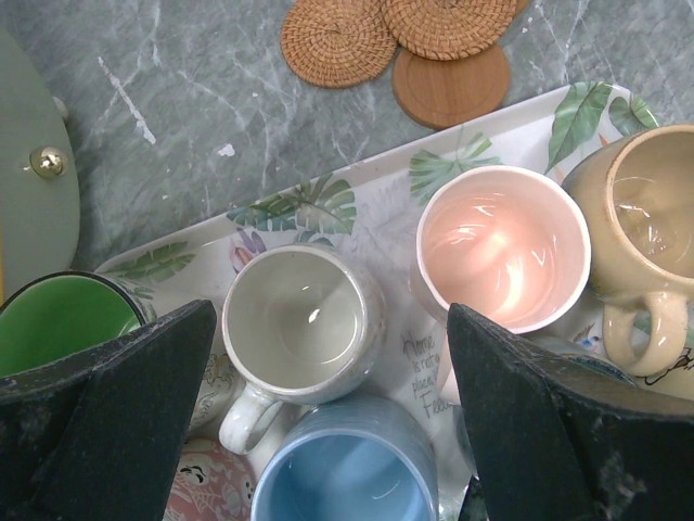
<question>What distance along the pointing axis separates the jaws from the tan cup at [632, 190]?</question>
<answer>13.6cm</answer>
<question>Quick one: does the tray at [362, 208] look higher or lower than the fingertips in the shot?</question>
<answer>higher</answer>
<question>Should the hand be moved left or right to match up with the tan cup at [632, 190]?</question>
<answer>right</answer>
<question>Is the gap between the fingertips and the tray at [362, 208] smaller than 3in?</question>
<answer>nope</answer>
